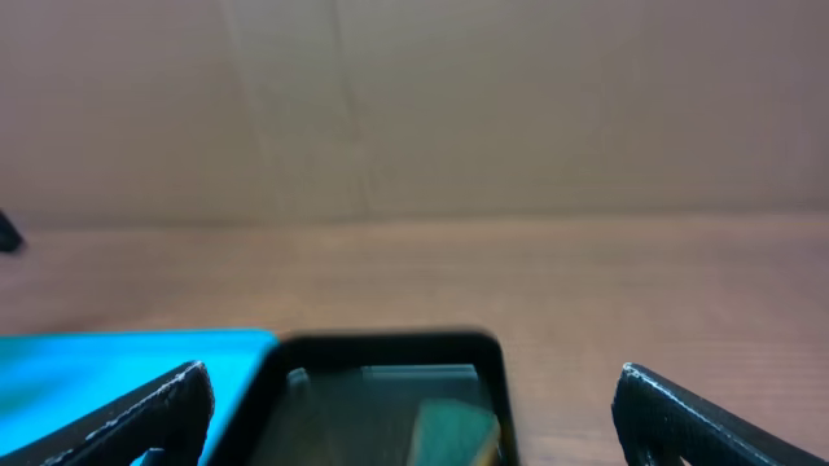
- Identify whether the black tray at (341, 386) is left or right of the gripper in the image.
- Left.
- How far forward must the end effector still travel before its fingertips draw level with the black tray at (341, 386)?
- 18.8 centimeters.
